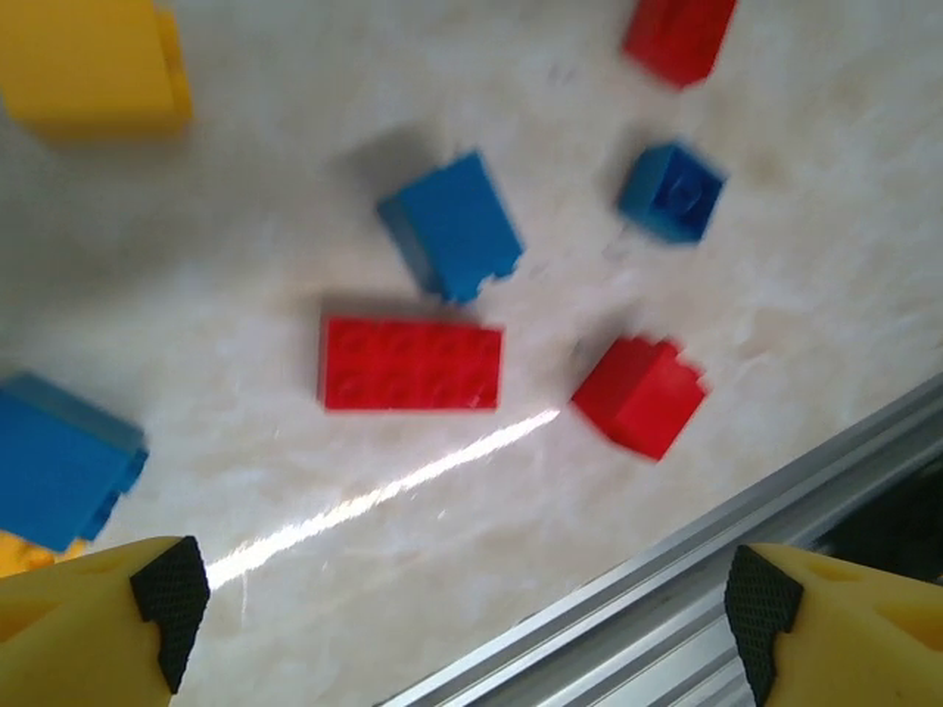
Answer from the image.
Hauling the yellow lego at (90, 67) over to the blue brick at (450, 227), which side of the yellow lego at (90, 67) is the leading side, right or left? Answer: right
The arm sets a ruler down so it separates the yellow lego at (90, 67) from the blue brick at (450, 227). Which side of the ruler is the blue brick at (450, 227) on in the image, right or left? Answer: right
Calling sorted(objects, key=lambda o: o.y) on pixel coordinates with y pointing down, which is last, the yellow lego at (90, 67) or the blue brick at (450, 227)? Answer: the blue brick
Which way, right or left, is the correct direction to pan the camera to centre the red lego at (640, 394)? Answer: right
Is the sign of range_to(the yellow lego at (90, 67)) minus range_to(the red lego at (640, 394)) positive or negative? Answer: negative
